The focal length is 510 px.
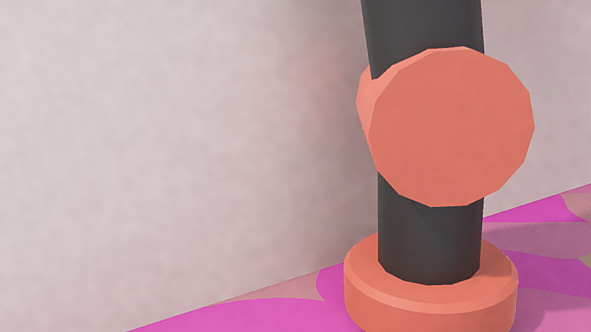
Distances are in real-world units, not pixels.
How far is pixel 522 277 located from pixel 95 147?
0.310 metres

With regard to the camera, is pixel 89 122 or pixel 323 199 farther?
pixel 323 199

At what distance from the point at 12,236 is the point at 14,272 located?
0.073ft

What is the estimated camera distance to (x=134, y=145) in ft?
1.018

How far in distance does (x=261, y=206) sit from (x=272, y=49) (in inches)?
4.34

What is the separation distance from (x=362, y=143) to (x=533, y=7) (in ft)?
0.659

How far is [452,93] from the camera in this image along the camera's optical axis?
0.844 ft

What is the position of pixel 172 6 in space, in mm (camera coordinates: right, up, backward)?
(-73, 95, -300)

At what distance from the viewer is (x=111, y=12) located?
0.937ft

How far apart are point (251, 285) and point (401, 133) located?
6.95 inches

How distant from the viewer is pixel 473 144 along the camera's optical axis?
0.265 metres

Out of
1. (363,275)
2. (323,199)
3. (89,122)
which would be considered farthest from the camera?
(323,199)

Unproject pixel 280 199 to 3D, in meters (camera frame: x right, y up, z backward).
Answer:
(-0.011, -0.025, -0.369)

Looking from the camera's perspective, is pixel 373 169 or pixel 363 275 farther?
pixel 373 169

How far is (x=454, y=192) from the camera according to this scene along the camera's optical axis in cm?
27.4

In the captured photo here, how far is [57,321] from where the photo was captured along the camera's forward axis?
12.42 inches

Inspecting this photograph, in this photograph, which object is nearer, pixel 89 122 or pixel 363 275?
pixel 89 122

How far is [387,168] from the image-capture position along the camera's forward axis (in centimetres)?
27.1

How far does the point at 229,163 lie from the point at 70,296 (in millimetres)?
129

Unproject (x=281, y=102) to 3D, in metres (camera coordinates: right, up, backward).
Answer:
(-0.009, 0.044, -0.349)

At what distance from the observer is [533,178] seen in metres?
0.497

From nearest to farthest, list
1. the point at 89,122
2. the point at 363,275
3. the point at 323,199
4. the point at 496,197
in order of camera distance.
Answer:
the point at 89,122 < the point at 363,275 < the point at 323,199 < the point at 496,197

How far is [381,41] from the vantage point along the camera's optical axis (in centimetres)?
27.7
